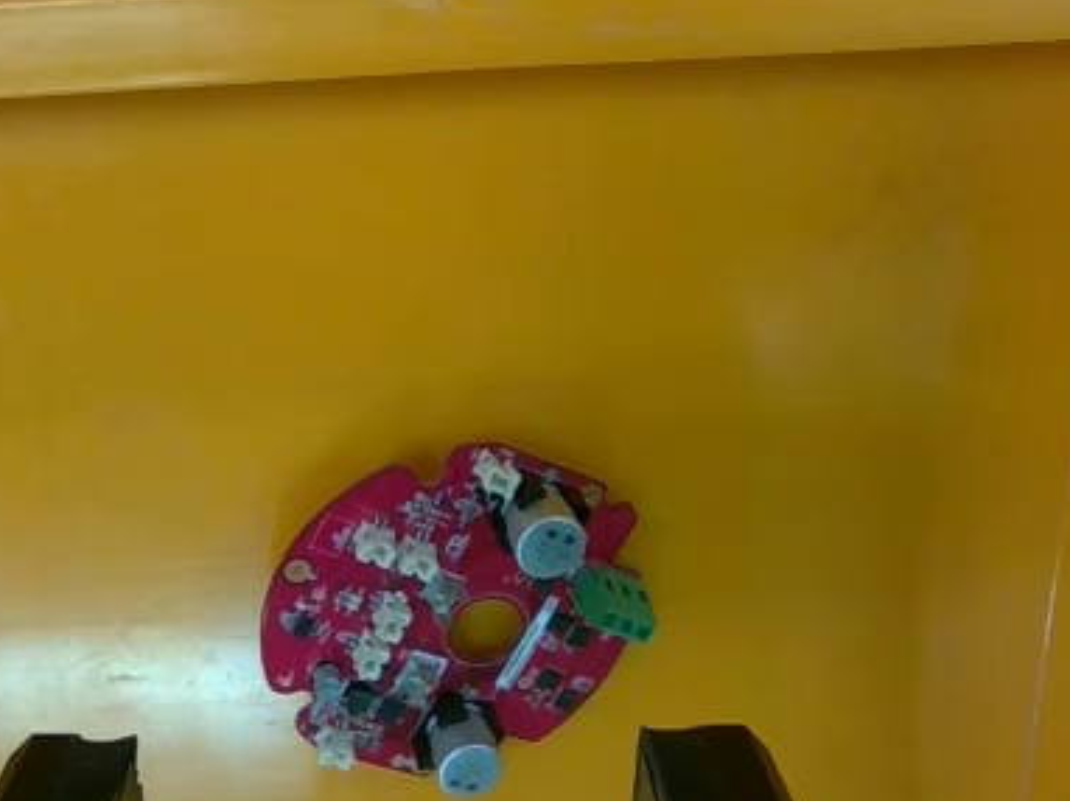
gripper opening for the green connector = 14 mm.
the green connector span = 20 mm.
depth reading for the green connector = 258 mm.
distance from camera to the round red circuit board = 253 mm.
